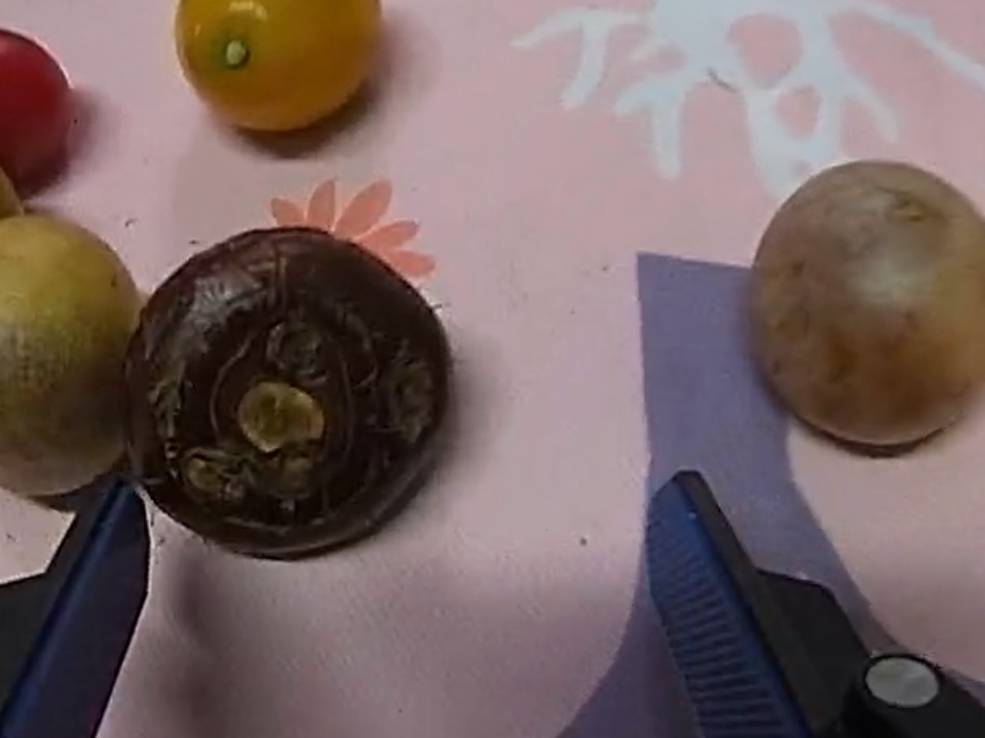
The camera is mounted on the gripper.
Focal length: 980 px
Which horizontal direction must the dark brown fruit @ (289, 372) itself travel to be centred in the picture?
Right.
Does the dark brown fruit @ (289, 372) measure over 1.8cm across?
Yes.
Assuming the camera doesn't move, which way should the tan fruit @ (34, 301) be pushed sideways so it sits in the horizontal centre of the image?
Right.
